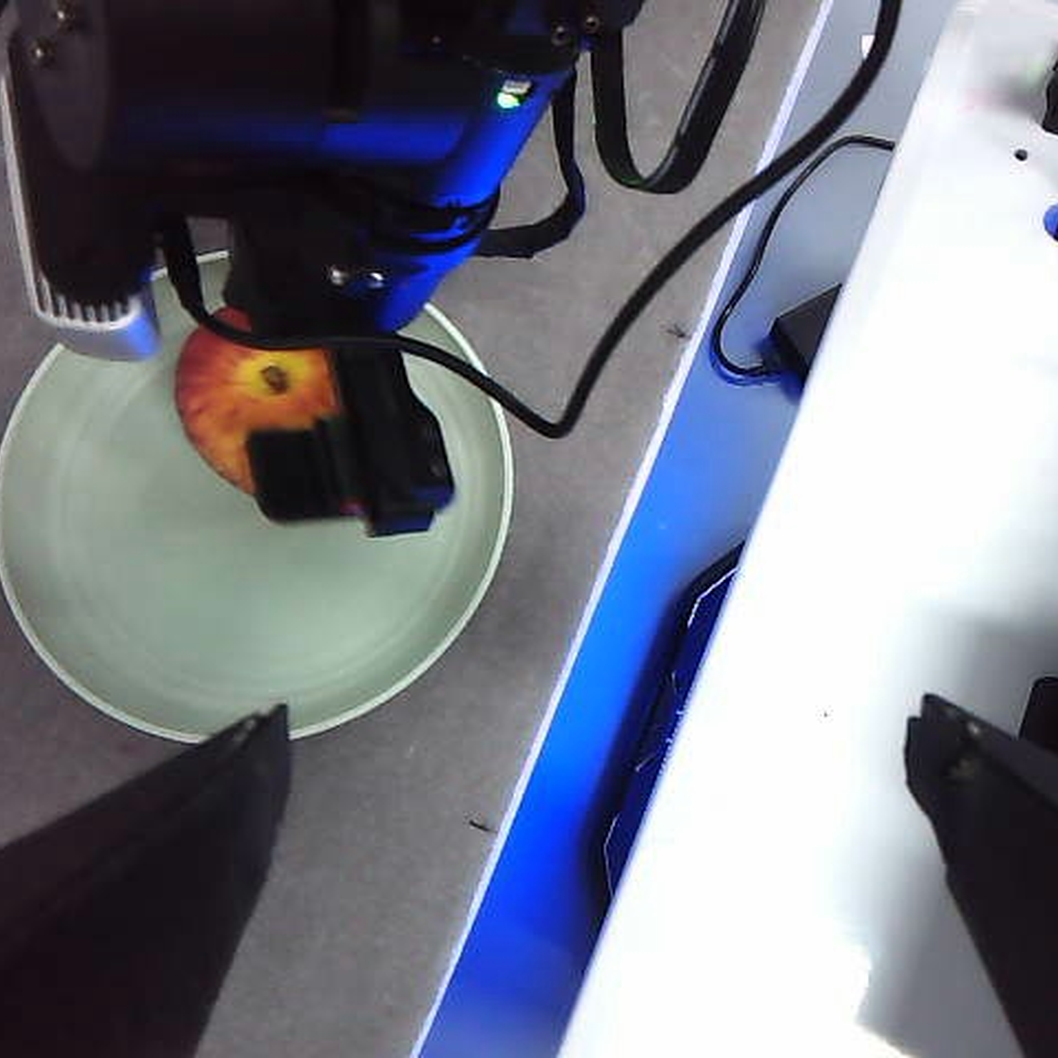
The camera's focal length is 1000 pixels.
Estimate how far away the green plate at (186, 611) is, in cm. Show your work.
Real size ≈ 19.4 cm
Edge pixels: (1, 455), (475, 610)
Size in pixels = √((475 - 1)² + (610 - 455)²) = 499 px
Depth = focal length · real size / size in pixels = 1000 · 19.4 / 499 = 38.9 cm
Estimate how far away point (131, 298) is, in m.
0.251
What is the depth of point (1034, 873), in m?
0.102
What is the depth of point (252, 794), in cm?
11.6
